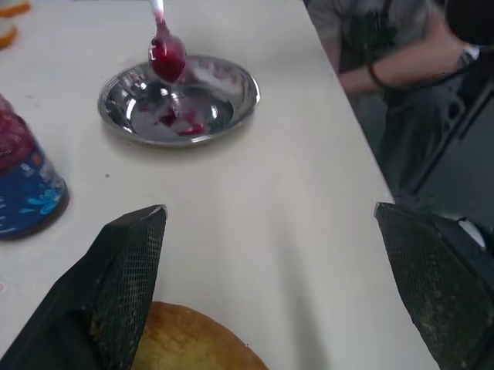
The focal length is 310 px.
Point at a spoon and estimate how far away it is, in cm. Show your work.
Pixel: (167, 49)
Endpoints: (151, 40), (180, 41)
Span in pixels = √((180 - 151)² + (41 - 40)²) = 29 px
Physical span ≈ 2.2 cm
Depth = focal length · physical span / span in pixels = 310 · 2.2 / 29 = 23.5 cm
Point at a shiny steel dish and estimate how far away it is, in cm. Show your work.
Pixel: (191, 111)
Endpoints: (100, 114), (259, 89)
Span in pixels = √((259 - 100)² + (114 - 89)²) = 161 px
Physical span ≈ 13.4 cm
Depth = focal length · physical span / span in pixels = 310 · 13.4 / 161 = 25.8 cm
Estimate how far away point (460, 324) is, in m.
0.06
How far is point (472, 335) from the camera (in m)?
0.06
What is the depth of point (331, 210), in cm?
21.2
